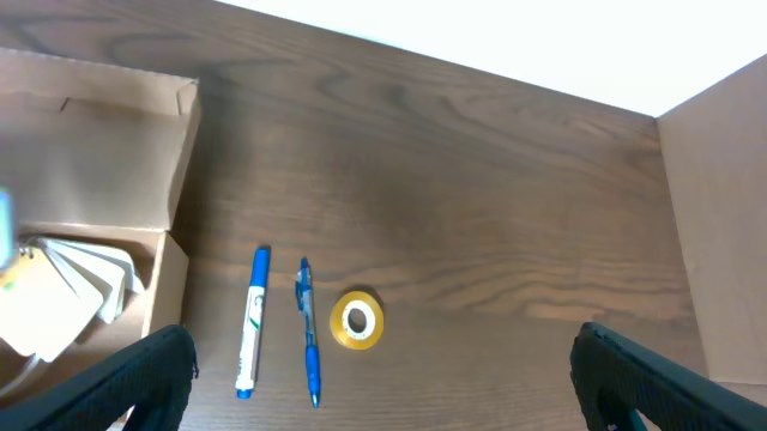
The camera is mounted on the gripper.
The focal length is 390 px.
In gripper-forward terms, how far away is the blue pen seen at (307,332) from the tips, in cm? 23.4
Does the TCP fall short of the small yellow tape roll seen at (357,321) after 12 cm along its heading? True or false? true
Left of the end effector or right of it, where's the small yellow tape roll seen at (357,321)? left
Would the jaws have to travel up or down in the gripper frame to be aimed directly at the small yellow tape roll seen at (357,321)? down
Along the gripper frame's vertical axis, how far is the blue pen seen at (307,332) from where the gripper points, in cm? 20.0 down
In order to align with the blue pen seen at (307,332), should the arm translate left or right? left
